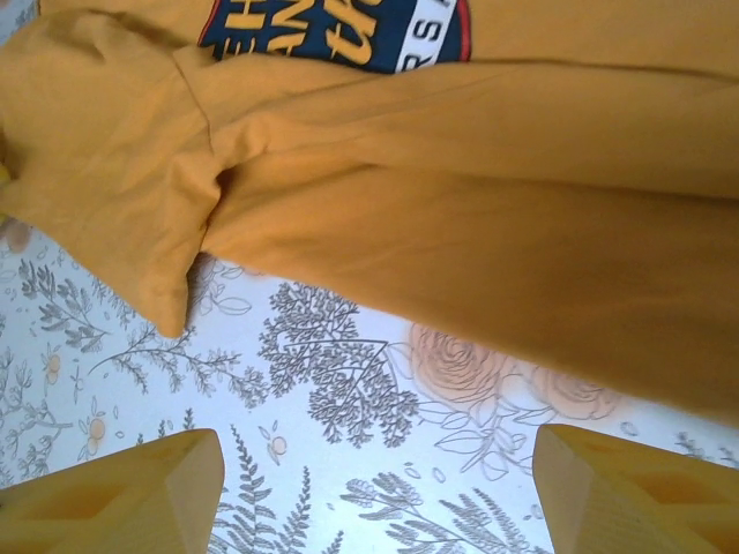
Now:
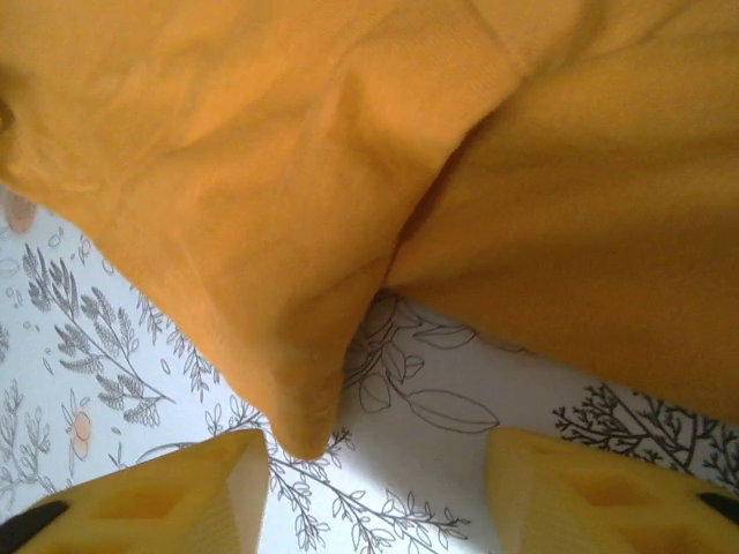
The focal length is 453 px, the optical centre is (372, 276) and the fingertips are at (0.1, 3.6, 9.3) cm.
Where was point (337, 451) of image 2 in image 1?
[189, 338]
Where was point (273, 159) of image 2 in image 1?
[156, 199]
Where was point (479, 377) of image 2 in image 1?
[244, 289]
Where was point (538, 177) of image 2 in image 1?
[254, 200]
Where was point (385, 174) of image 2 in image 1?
[192, 201]
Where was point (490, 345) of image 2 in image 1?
[248, 274]
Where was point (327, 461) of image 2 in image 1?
[184, 343]
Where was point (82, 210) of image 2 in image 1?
[61, 233]
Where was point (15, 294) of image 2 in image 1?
[12, 292]
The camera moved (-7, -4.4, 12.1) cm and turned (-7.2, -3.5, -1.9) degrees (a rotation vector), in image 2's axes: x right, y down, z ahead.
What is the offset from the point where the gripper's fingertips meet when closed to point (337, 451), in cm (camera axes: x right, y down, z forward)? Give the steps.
Same point in image 1: (189, 338)
Lens distortion: small
Corrected for the turn = (189, 338) rotated by (7.2, 3.5, 1.9) degrees = (221, 275)
Parallax in y = 275 − 451 = -176 px
Pixels from centre = 275 − 276 = -1 px
Depth = (focal length × move down − pixels from centre × move ahead) ÷ parallax = (453 × (-4.4) − (-1) × 12.1) ÷ (-176) = (-1993.2 − (-12.1)) ÷ (-176) = -1981.1 ÷ (-176) = 11.3 cm
Right of the camera = (x − centre x) × depth ÷ focal length = (337 − 372) × 11.3 ÷ 453 = -0.9 cm
Down from the camera = (y − centre y) × depth ÷ focal length = (451 − 276) × 11.3 ÷ 453 = 4.4 cm
Offset = (right, down, depth) − fingertips = (-0.9, 4.4, 11.3) − (0.1, 3.6, 9.3) = (-1.0, 0.8, 2.0) cm
Would the fingertips close on that exact spot? maybe
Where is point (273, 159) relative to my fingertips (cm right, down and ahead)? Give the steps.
Same point in image 1: (156, 199)
Lens distortion: small
Corrected for the turn = (156, 199) rotated by (7.2, 3.5, 1.9) degrees = (187, 135)
Parallax in x = 187 − 273 = -86 px
Pixels from centre = 187 − 372 = -185 px
Depth = (focal length × move right − pixels from centre × move ahead) ÷ parallax = (453 × (-7) − (-185) × 12.1) ÷ (-86) = (-3171 − (-2238.5)) ÷ (-86) = -932.5 ÷ (-86) = 10.8 cm
Right of the camera = (x − centre x) × depth ÷ focal length = (273 − 372) × 10.8 ÷ 453 = -2.4 cm
Down from the camera = (y − centre y) × depth ÷ focal length = (159 − 276) × 10.8 ÷ 453 = -2.8 cm
Offset = (right, down, depth) − fingertips = (-2.4, -2.8, 10.8) − (0.1, 3.6, 9.3) = (-2.5, -6.4, 1.5) cm
Would the fingertips close on that exact spot? no
